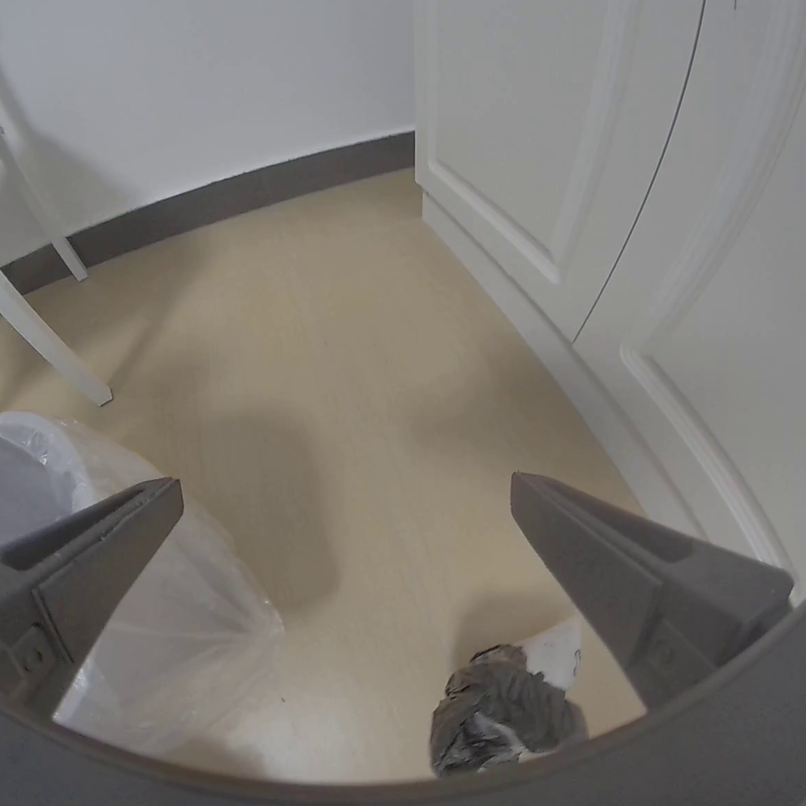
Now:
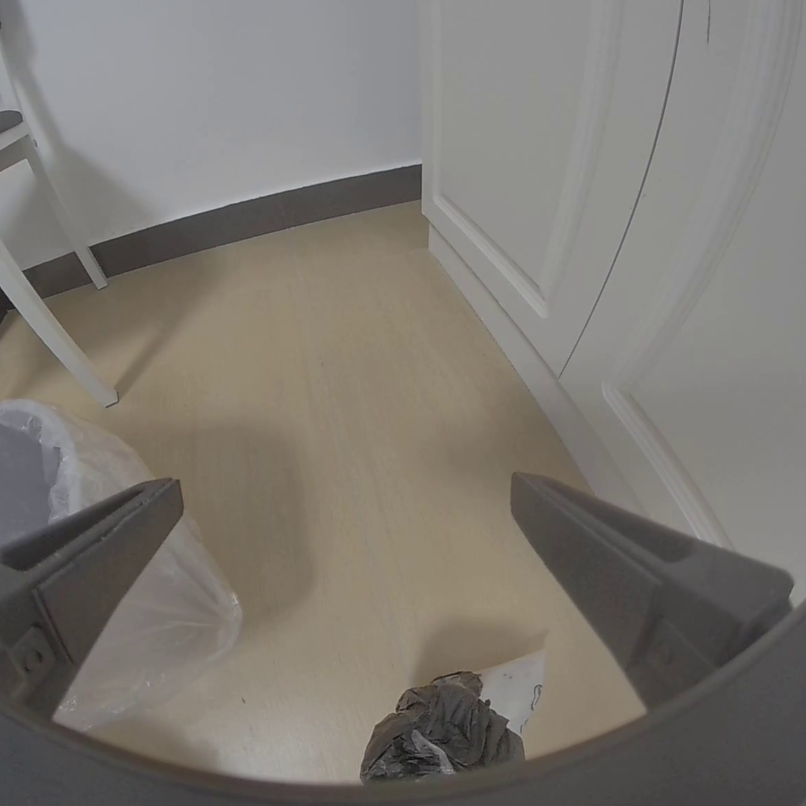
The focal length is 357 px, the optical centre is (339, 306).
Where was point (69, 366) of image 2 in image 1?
[56, 364]
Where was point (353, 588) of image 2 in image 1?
[382, 572]
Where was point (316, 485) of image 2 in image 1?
[333, 470]
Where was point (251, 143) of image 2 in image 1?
[233, 116]
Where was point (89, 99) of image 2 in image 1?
[58, 79]
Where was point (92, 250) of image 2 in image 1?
[70, 240]
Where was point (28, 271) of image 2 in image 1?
[5, 267]
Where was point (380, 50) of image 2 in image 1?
[365, 16]
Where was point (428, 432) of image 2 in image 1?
[442, 406]
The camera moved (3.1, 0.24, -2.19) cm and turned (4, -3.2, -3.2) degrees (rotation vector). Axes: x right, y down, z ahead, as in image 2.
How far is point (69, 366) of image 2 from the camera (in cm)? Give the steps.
In image 1: (56, 364)
Lens distortion: too large to triangulate
Depth by eye: about 43.6 cm
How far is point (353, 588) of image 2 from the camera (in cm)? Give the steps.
In image 1: (382, 572)
Lens distortion: too large to triangulate
Depth by eye: about 31.1 cm
